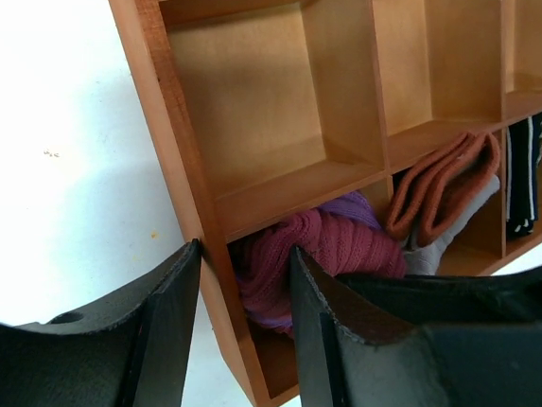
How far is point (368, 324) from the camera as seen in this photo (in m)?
0.07

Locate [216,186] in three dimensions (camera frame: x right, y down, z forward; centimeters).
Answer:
(-2.7, -0.8, 18.3)

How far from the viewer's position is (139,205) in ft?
0.55

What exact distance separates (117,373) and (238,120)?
138 millimetres

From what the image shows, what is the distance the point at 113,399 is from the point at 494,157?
0.18 meters

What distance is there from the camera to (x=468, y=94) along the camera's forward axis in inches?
8.40

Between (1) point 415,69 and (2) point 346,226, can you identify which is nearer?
(2) point 346,226

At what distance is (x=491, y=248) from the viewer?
0.23 meters

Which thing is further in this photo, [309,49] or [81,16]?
[309,49]

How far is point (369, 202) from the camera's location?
0.595 feet

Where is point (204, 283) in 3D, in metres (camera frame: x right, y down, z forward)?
(-0.031, 0.037, 0.169)

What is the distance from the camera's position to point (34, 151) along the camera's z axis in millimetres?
145

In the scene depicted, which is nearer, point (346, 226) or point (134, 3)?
point (134, 3)

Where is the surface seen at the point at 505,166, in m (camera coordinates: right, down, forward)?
(0.137, -0.022, 0.219)

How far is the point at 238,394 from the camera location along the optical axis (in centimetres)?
21.6

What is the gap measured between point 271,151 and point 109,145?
3.07 inches

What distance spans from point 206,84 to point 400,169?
0.326ft

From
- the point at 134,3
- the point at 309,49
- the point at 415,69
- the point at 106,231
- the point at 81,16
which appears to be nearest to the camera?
the point at 134,3

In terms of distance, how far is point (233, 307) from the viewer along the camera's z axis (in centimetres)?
14.8

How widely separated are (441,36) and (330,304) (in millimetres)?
197

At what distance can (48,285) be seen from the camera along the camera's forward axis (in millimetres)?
157

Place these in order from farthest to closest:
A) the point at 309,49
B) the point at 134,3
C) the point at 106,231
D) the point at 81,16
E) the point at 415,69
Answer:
the point at 415,69
the point at 309,49
the point at 106,231
the point at 81,16
the point at 134,3

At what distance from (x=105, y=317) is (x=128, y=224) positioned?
0.10m
